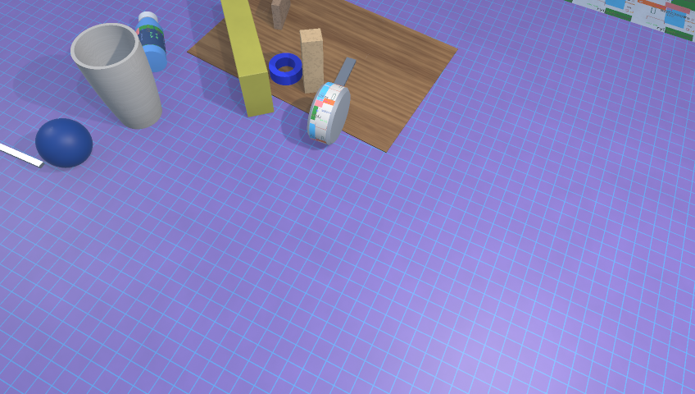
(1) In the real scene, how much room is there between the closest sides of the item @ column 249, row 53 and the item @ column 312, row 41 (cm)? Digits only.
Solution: 5.5
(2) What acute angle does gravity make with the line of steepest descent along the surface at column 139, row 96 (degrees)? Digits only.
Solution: 5
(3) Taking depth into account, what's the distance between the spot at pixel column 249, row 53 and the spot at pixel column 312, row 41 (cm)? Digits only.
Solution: 9.2
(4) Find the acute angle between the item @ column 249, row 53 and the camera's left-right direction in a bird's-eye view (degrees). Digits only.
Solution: 74
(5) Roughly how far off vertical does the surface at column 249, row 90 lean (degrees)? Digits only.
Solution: 0
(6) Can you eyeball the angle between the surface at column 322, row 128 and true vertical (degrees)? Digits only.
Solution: 21
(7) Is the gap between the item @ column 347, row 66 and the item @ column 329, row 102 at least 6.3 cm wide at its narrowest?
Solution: no
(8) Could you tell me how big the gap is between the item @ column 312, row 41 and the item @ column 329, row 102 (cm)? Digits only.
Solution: 3.8
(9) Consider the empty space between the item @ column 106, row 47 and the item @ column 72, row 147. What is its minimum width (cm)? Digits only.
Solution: 4.2
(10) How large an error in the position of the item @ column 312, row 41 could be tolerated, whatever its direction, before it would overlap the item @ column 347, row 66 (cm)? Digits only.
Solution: 1.1
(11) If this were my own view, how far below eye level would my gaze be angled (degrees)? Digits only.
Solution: 60
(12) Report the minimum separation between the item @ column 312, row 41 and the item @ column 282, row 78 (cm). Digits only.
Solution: 0.8
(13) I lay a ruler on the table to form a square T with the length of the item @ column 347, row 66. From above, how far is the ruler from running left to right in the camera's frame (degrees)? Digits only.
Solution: 16
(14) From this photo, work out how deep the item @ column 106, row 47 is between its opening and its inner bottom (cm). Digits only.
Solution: 13.2
